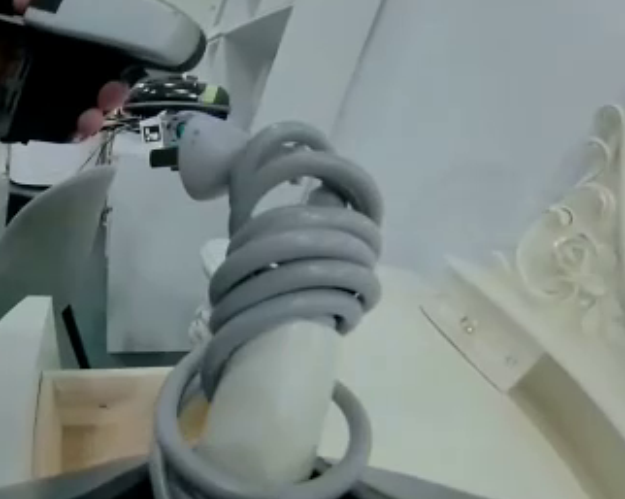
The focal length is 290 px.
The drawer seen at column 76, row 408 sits 17.8 cm from the camera.
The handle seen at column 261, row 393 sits 7.4 cm from the camera.
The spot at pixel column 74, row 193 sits 30.9 cm from the camera.
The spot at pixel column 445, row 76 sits 61.9 cm from the camera.
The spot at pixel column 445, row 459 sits 19.5 cm from the camera.
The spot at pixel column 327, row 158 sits 10.3 cm from the camera.
